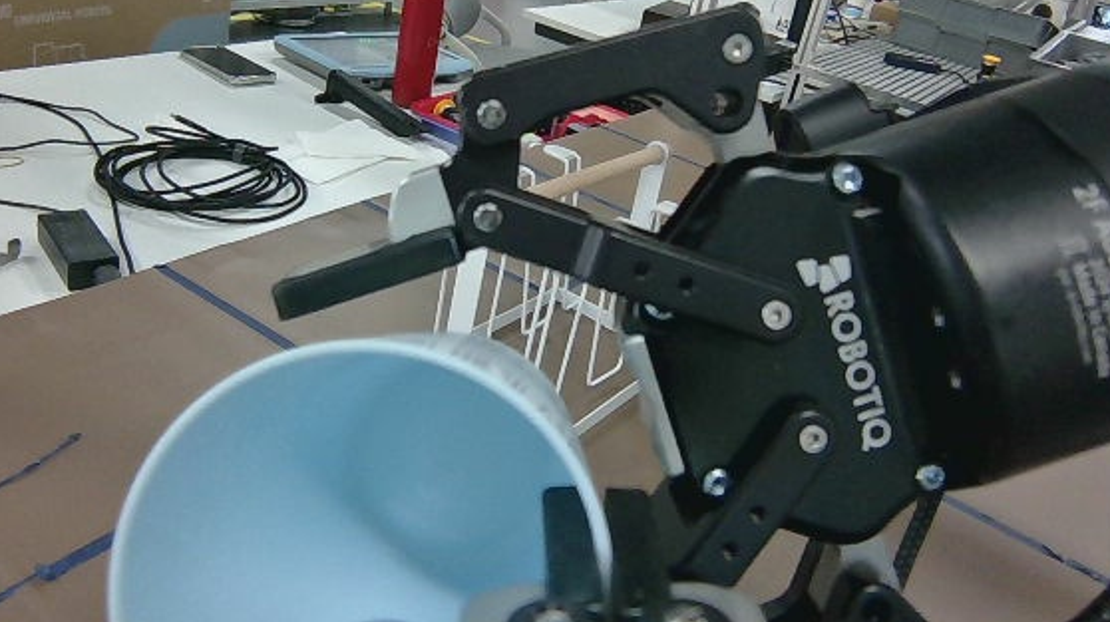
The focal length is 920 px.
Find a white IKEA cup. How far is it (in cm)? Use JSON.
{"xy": [355, 483], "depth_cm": 20.2}
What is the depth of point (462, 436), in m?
0.207
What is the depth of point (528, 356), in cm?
74.0
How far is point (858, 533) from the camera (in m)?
0.183
